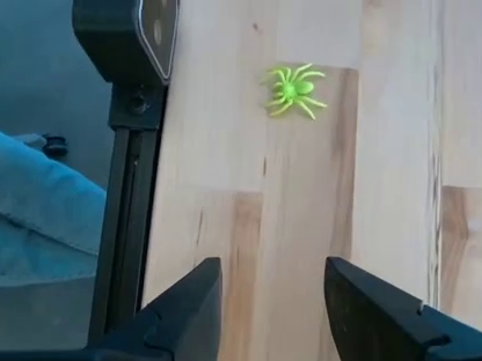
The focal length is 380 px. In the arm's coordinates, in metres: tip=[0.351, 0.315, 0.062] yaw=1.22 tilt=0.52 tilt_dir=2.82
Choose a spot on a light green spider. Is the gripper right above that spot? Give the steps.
Light green spider: at (291, 88)
Spot straight below the gripper: (269, 272)
Offset right in the picture ≈ 0.011 m
Offset up in the picture ≈ 0.089 m
Picture right, in the arm's axes = (cos(yaw), sin(yaw)) = (cos(1.22), sin(1.22)) = (0.344, 0.939)
Picture up, in the arm's axes = (-sin(yaw), cos(yaw)) = (-0.939, 0.344)
Move = offset right · picture right + offset up · picture up = 0.011 · (0.344, 0.939) + 0.089 · (-0.939, 0.344) = (-0.080, 0.041) m
Target = tip + move = (0.351, 0.315) + (-0.080, 0.041) = (0.271, 0.356) m
Length of the move = √((-0.080)² + 0.041²) = 0.090 m
Lined up (within 0.02 m)? 0.090 ≥ 0.02, so no
